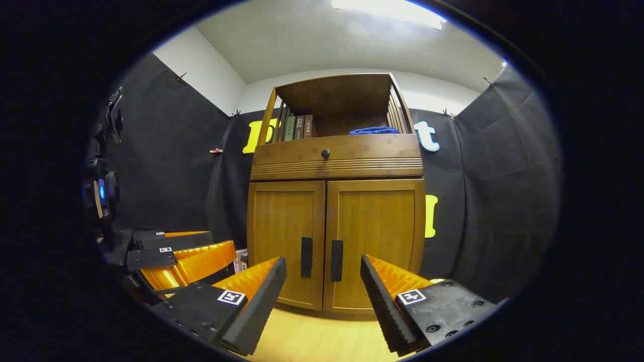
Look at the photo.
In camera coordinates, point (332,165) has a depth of 18 in.
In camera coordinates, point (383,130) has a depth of 20 in.
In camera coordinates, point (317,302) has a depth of 16 in.
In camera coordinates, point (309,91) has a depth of 28 in.
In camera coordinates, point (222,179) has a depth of 40 in.
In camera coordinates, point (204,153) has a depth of 35 in.
